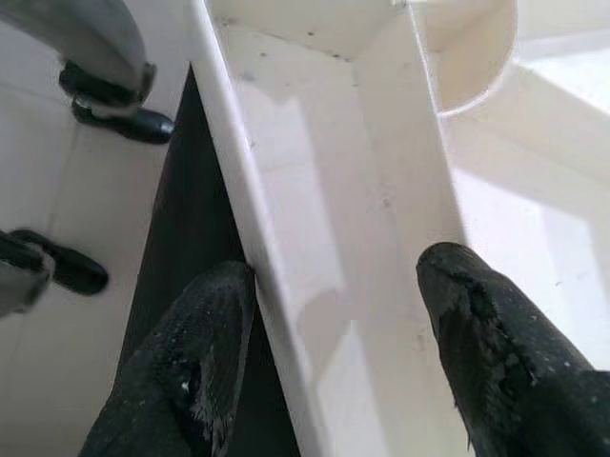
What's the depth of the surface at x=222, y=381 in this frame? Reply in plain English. From the lens, the surface at x=222, y=381 is about 7.3 cm away.
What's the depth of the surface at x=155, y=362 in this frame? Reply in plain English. From the lens, the surface at x=155, y=362 is about 6.1 cm away.
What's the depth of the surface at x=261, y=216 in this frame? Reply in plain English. From the lens, the surface at x=261, y=216 is about 8.9 cm away.
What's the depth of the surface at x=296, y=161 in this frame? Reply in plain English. From the lens, the surface at x=296, y=161 is about 14.3 cm away.
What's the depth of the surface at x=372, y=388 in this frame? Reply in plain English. From the lens, the surface at x=372, y=388 is about 13.7 cm away.
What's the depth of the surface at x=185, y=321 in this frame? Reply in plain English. From the lens, the surface at x=185, y=321 is about 6.8 cm away.
